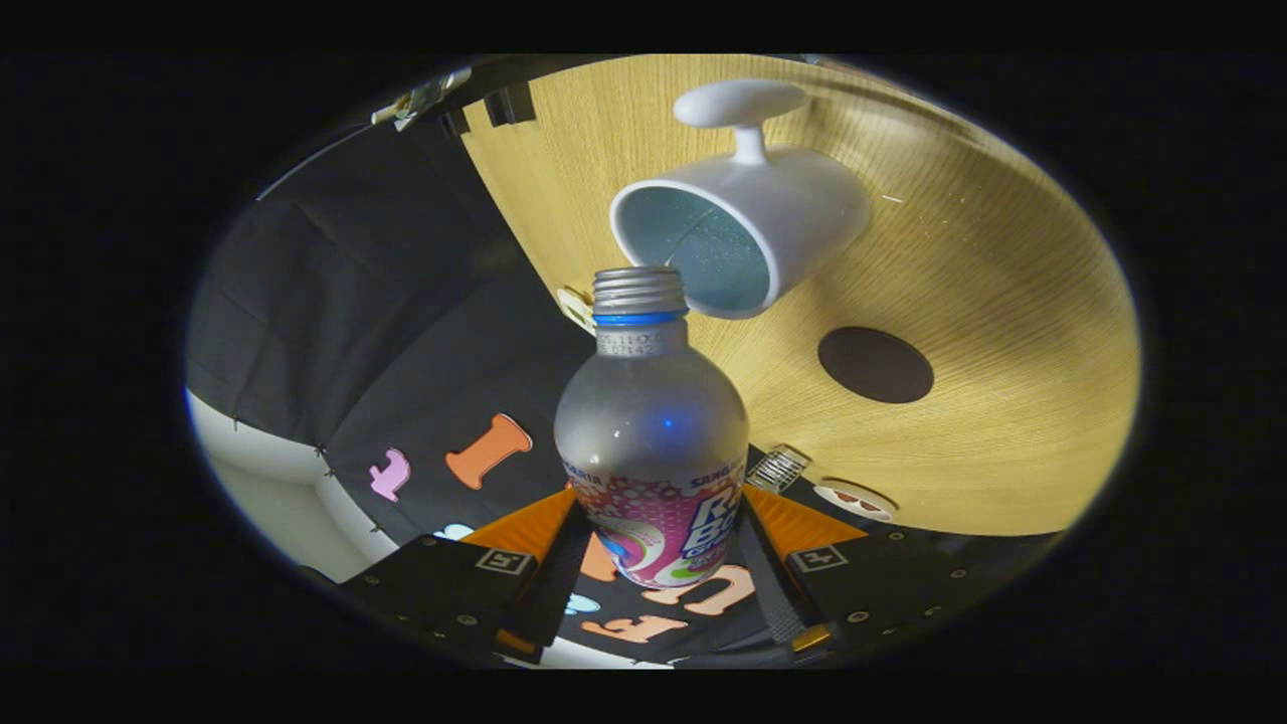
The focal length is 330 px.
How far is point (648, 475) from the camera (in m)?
0.086
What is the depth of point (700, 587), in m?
0.583
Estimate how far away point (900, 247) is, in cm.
9.8
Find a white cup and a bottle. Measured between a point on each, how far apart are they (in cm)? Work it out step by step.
White cup: at (752, 212), depth ≈ 6.8 cm
Bottle: at (650, 418), depth ≈ 8.6 cm
Offset in the image plane ≈ 6.4 cm
Depth offset = 8.6 − 6.8 = 1.8 cm
Straight-line distance = √(offset in the image plane² + depth offset²) = √(6.4² + 1.8²) = 6.6 cm
